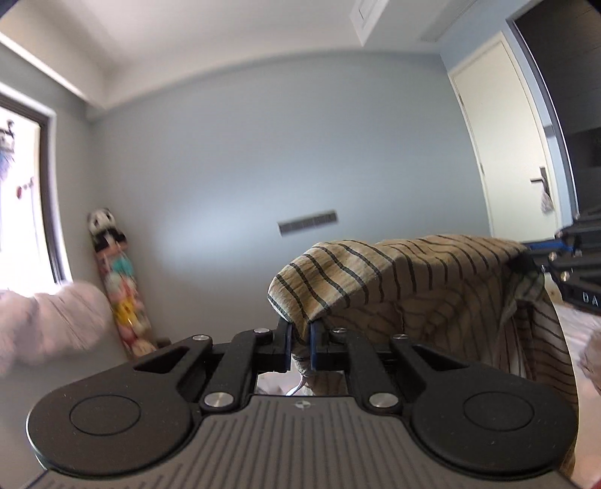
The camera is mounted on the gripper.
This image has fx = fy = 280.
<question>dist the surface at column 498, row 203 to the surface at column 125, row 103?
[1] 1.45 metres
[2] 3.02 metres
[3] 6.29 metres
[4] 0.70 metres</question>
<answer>2</answer>
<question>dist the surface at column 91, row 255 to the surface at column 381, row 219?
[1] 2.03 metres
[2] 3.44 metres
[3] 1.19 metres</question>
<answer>1</answer>
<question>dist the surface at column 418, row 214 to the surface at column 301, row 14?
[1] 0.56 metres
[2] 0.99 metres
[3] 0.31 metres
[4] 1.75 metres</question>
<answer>4</answer>
